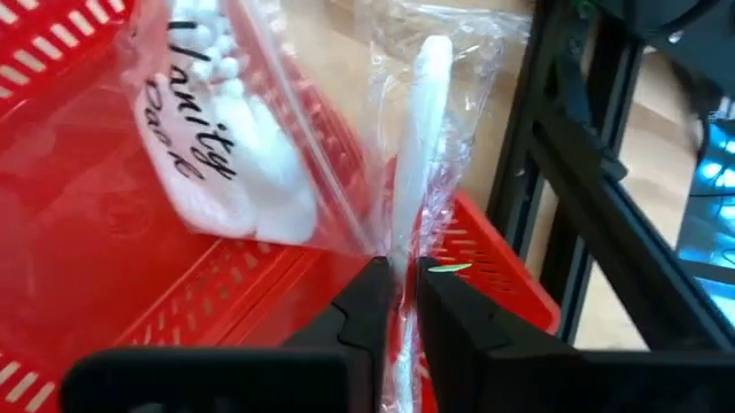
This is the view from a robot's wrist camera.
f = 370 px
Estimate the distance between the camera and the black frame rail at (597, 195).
15.9 cm
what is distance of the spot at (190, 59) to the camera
9.4 cm
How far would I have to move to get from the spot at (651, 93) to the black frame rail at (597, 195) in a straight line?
17.0 cm
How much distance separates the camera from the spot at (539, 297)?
16.4 cm
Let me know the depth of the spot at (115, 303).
14.9 cm
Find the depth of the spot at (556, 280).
23.0 cm
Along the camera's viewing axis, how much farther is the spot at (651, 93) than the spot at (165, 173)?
14.2 cm
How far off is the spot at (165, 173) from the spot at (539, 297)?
15.8 cm
